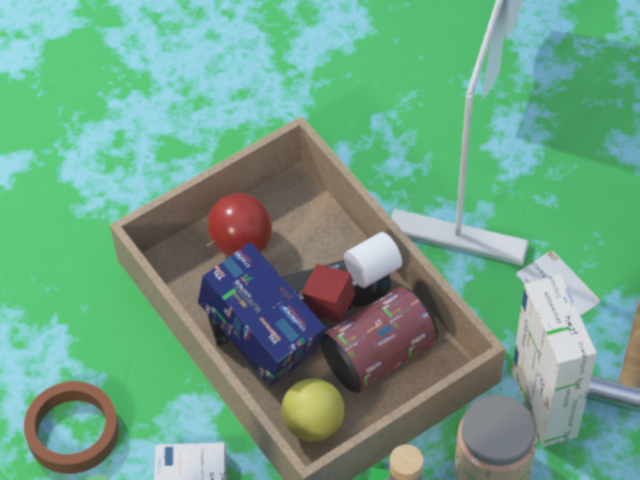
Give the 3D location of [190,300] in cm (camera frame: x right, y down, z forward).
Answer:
(-14.6, 6.8, 193.8)

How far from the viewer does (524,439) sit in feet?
5.655

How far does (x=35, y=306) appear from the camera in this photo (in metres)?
1.941

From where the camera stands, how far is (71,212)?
2.011 meters

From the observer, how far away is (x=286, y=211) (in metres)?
2.001

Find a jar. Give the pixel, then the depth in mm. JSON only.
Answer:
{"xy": [496, 441], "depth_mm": 1723}

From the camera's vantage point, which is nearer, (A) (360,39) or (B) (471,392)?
(B) (471,392)

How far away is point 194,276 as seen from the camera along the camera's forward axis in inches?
76.98

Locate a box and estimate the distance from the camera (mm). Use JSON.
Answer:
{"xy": [260, 314], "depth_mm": 1806}

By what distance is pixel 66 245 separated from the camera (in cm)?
198.6

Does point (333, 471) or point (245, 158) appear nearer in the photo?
point (333, 471)

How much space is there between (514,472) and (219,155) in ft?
1.837

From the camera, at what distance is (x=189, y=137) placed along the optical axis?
6.781ft

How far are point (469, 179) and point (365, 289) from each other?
21.8cm

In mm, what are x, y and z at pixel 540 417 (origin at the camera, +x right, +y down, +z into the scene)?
(232, 187, 1809)

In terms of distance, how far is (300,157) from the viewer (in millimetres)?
2033

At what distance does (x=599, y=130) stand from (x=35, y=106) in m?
0.685

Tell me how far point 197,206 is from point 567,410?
494 millimetres

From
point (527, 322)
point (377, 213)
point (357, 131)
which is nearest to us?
point (527, 322)
